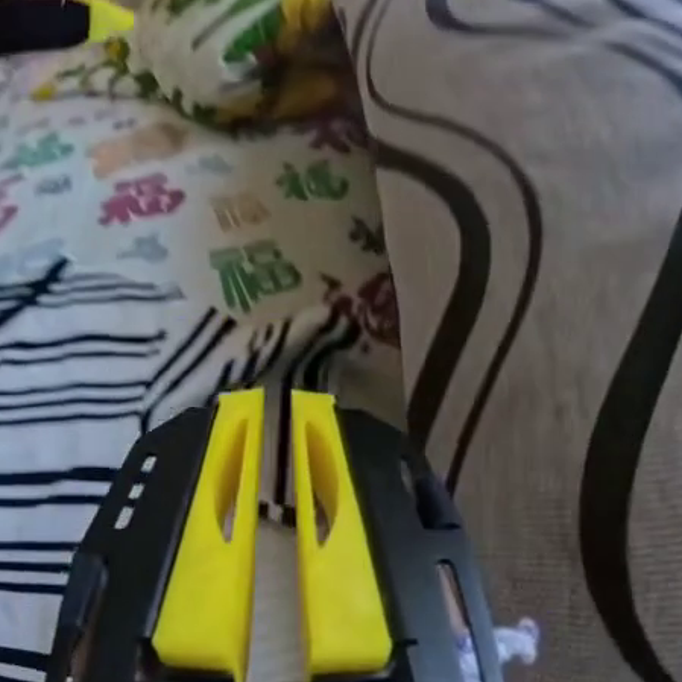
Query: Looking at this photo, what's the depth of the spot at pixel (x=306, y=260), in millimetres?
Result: 478 millimetres
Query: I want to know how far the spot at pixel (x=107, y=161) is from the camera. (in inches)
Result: 23.6 inches
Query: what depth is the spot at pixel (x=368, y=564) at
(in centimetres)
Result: 6.8 centimetres
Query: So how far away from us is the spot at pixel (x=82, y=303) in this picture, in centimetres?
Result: 39.7 centimetres
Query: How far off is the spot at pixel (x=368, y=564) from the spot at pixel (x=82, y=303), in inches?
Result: 17.2 inches
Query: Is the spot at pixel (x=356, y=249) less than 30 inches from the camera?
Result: yes
